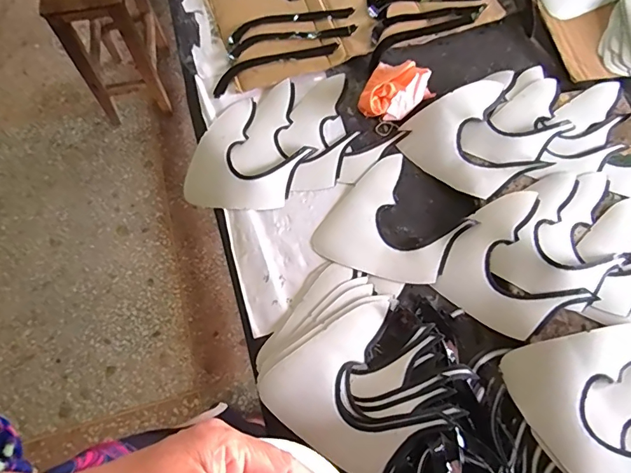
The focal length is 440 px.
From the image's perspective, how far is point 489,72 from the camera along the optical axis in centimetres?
76.3

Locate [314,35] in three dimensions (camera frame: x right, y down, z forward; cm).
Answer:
(-0.2, -35.2, 77.7)

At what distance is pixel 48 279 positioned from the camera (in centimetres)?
146.3

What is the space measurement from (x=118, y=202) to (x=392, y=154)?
123.0 centimetres

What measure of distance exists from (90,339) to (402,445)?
121.9cm

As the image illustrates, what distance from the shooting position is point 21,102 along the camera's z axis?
1.86 metres

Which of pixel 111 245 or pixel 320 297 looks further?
pixel 111 245

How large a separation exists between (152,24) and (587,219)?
64.71 inches

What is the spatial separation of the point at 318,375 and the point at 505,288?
27.4 centimetres

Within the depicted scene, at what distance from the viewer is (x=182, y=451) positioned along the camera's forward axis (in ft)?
0.71

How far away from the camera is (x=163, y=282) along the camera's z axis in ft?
4.81

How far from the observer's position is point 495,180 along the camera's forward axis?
656 mm

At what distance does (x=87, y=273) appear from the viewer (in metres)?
1.48

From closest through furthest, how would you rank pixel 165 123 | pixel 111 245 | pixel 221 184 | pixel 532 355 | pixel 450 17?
pixel 532 355
pixel 221 184
pixel 450 17
pixel 111 245
pixel 165 123

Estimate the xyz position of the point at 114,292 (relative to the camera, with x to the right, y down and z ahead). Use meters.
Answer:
(-0.670, 0.185, 1.475)

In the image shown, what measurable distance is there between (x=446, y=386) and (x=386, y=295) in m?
0.14

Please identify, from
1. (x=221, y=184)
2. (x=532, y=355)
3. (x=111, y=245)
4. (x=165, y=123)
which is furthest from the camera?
(x=165, y=123)

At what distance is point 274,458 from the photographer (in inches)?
9.15

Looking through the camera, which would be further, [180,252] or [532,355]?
[180,252]

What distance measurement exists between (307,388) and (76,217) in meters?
1.35

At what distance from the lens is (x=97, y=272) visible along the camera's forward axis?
4.876ft

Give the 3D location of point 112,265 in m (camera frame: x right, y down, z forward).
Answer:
(-0.684, 0.098, 1.496)
